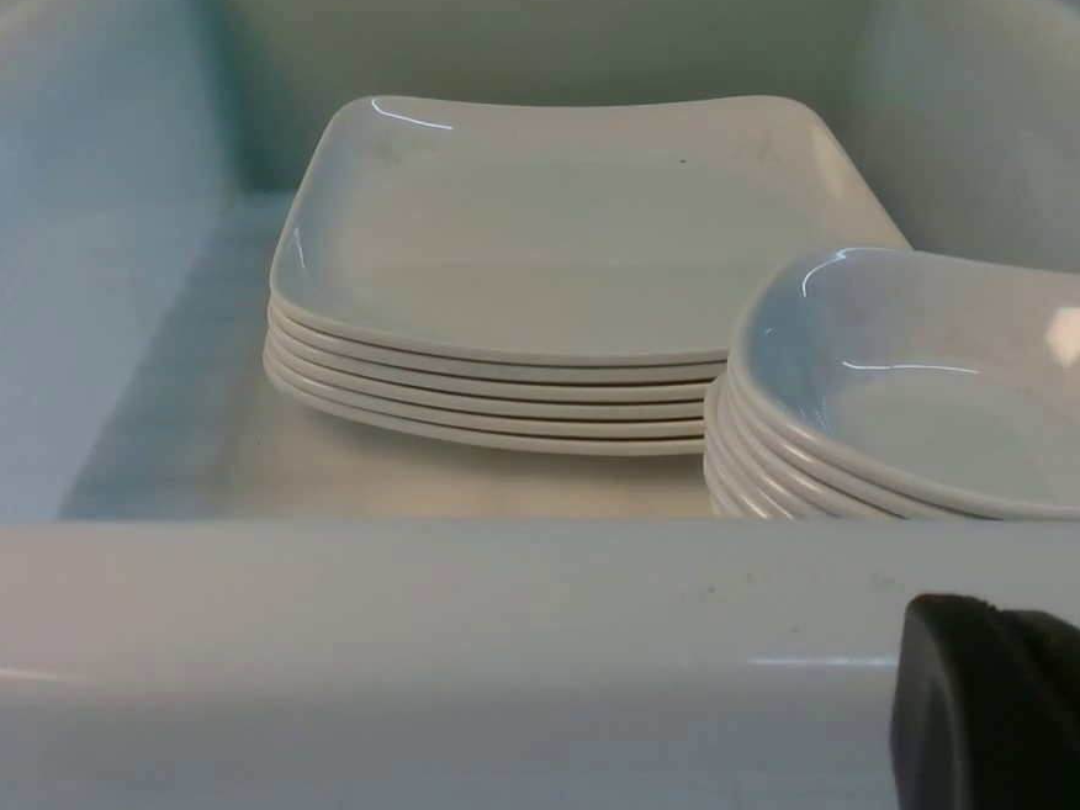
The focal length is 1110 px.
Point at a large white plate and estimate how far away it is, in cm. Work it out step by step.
Pixel: (517, 236)
Opposite edges: (283, 232), (896, 230)
Span in pixels = sqrt((896 - 283)^2 + (232 - 230)^2) = 613 px
Actual span ≈ 23.4 cm
Distance = focal length * actual span / span in pixels = 1110 * 23.4 / 613 = 42.4 cm
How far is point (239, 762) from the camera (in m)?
0.153
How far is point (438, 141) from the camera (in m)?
0.530
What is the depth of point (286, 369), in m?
0.378
